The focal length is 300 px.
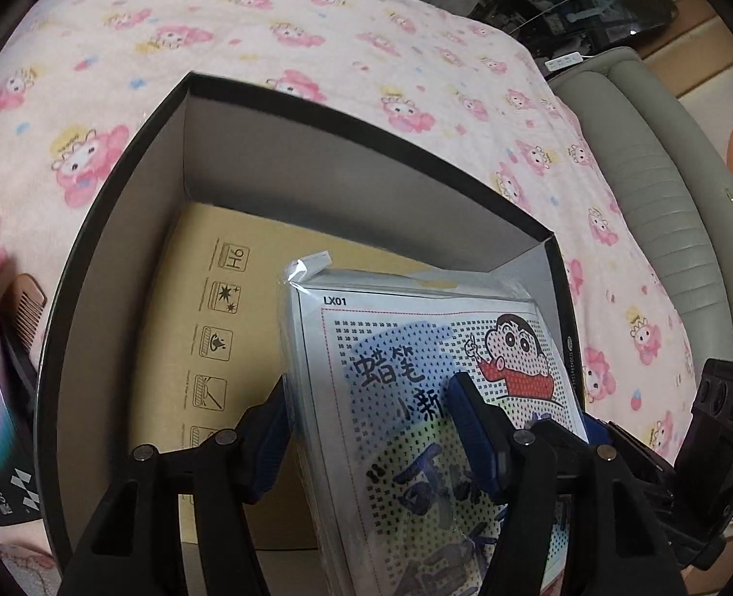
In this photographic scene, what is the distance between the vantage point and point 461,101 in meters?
0.427

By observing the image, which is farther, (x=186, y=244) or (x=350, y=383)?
(x=186, y=244)

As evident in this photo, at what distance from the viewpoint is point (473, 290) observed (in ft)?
0.518

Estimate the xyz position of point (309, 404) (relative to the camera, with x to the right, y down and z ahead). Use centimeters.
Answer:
(-1.9, 3.5, 9.4)

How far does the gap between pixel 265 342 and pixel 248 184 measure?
10.6 centimetres

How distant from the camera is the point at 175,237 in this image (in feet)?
0.532

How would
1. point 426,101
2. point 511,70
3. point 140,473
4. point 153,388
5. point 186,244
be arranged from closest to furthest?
point 140,473, point 153,388, point 186,244, point 426,101, point 511,70

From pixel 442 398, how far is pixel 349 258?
5.05 inches

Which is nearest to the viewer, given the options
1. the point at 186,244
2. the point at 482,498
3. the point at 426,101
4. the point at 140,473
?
the point at 140,473

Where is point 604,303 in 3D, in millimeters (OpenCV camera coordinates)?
(376, 7, 365)

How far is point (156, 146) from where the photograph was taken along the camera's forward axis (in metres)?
0.105

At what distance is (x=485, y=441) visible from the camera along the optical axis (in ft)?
0.243

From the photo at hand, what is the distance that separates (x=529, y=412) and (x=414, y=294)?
0.087m

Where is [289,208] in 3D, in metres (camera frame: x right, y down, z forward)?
(-0.057, -0.065, 0.207)

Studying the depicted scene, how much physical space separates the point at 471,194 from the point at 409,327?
0.123 meters

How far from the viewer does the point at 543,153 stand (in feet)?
1.525

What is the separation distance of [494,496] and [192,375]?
0.508ft

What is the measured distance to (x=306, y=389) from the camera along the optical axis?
96mm

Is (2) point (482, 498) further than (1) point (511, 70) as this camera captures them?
No

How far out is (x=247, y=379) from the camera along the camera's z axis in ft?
0.515

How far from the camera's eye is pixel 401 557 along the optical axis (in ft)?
0.249

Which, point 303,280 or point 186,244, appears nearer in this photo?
point 303,280

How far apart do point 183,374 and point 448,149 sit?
1.239 ft
